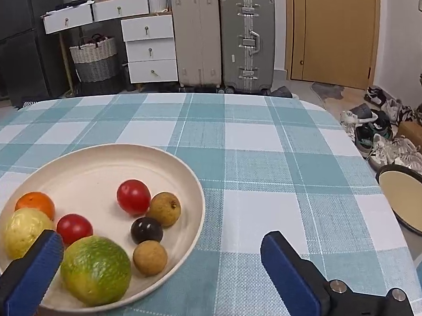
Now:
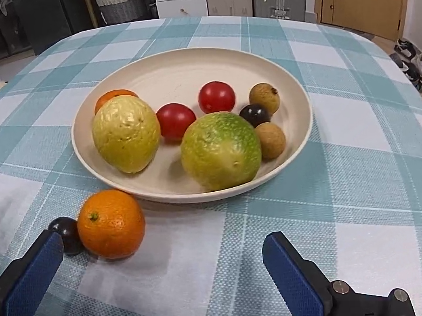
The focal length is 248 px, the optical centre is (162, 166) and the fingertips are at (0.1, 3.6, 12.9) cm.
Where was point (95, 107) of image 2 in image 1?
[14, 207]
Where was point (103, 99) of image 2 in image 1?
[19, 202]
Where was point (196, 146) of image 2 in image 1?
[64, 270]
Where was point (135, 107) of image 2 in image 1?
[29, 224]
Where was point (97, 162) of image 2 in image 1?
[5, 264]
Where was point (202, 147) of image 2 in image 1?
[67, 273]
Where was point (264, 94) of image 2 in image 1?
[162, 208]
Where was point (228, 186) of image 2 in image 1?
[94, 305]
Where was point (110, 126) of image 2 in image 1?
[9, 239]
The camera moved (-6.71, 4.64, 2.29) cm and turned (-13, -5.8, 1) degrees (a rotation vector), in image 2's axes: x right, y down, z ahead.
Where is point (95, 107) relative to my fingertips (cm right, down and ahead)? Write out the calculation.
In image 1: (14, 207)
Lens distortion: too large to triangulate
Depth ≈ 21.7 cm
Right of the camera ≈ -6.2 cm
Down from the camera ≈ -5.4 cm
From the fingertips = (right, down, depth) - fingertips = (-6.2, -5.4, 21.7) - (0.1, 3.6, 12.9) = (-6.3, -9.0, 8.8) cm
Between the fingers? no
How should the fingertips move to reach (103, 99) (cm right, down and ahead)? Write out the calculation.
In image 1: (19, 202)
Lens distortion: too large to triangulate
Depth ≈ 21.2 cm
Right of the camera ≈ -5.3 cm
Down from the camera ≈ -5.9 cm
From the fingertips = (right, down, depth) - fingertips = (-5.3, -5.9, 21.2) - (0.1, 3.6, 12.9) = (-5.4, -9.5, 8.3) cm
Between the fingers? no
